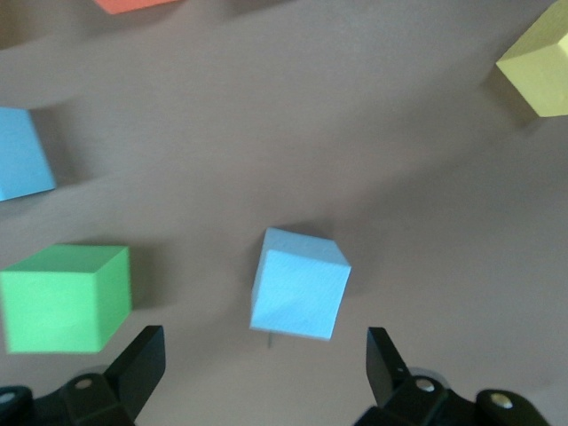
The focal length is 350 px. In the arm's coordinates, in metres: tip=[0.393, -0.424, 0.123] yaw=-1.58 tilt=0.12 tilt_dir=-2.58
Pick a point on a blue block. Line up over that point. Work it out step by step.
Blue block: pixel (303, 274)
Where the gripper would land: (264, 287)
Error right in the image ~ 0.026 m
Error up in the image ~ 0.009 m
Image right, in the arm's axes = (cos(yaw), sin(yaw)) = (cos(-1.58), sin(-1.58)) = (-0.009, -1.000)
Image up, in the arm's axes = (-sin(yaw), cos(yaw)) = (1.000, -0.009)
Move = error right * image right + error up * image up = 0.026 * (-0.009, -1.000) + 0.009 * (1.000, -0.009) = (0.009, -0.026) m
New position = tip + move = (0.393, -0.424) + (0.009, -0.026) = (0.402, -0.450) m
Length of the move = sqrt(0.009**2 + (-0.026)**2) = 0.028 m
Lined up already (within 0.02 m)? 0.028 >= 0.02, so no
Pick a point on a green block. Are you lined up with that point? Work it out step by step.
Green block: pixel (66, 296)
Where the gripper would land: (264, 287)
Error right in the image ~ -0.132 m
Error up in the image ~ -0.001 m
Image right, in the arm's axes = (cos(yaw), sin(yaw)) = (cos(-1.58), sin(-1.58)) = (-0.009, -1.000)
Image up, in the arm's axes = (-sin(yaw), cos(yaw)) = (1.000, -0.009)
Move = error right * image right + error up * image up = -0.132 * (-0.009, -1.000) + (-0.001) * (1.000, -0.009) = (0.000, 0.132) m
New position = tip + move = (0.393, -0.424) + (0.000, 0.132) = (0.393, -0.292) m
Length of the move = sqrt(0.000**2 + 0.132**2) = 0.132 m
Lined up (within 0.02 m)? 0.132 >= 0.02, so no
